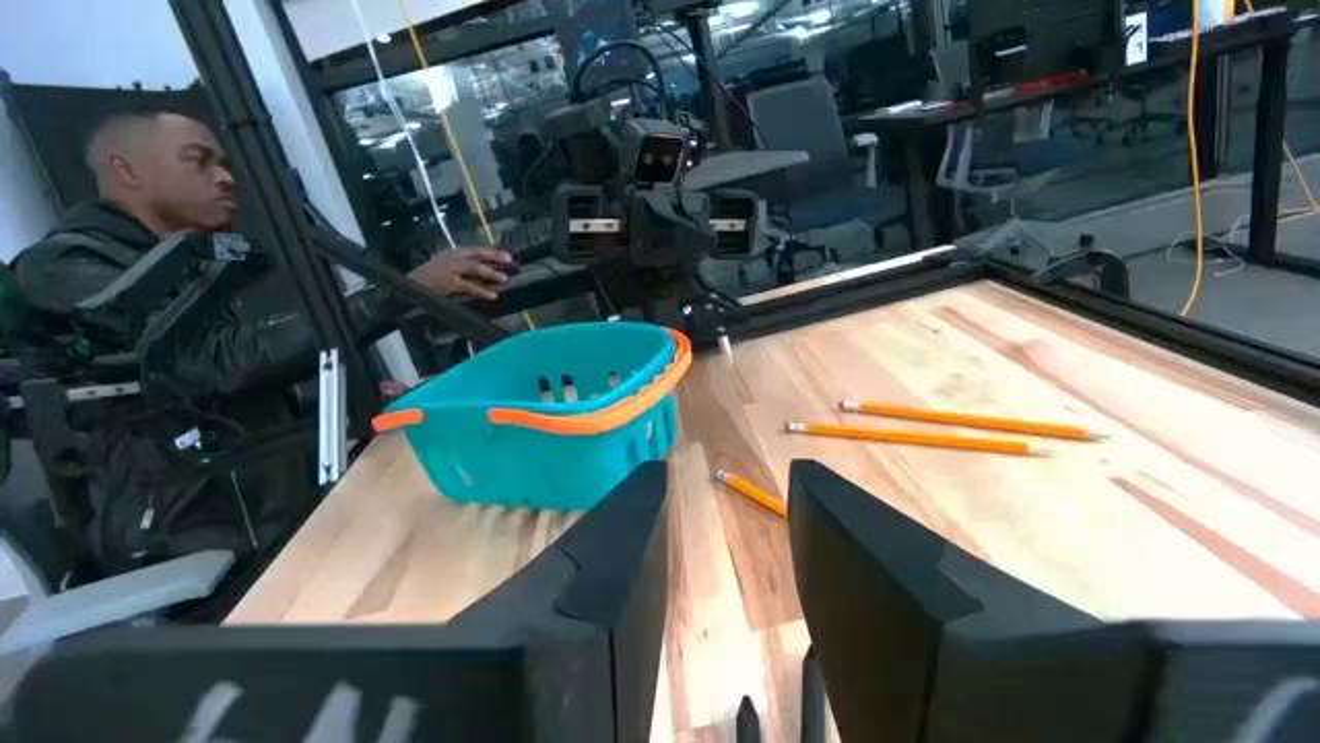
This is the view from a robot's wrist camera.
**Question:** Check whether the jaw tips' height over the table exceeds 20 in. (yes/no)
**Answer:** No

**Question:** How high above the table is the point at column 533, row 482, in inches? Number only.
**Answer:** 1.4

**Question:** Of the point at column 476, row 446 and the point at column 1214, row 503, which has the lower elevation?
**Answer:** point at column 1214, row 503

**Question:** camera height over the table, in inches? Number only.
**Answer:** 10.0

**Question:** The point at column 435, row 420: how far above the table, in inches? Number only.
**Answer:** 3.8

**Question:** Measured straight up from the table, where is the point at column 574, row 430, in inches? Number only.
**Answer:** 3.3

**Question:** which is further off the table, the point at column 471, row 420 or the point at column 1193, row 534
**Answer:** point at column 471, row 420

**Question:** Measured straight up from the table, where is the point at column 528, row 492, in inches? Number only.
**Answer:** 1.0

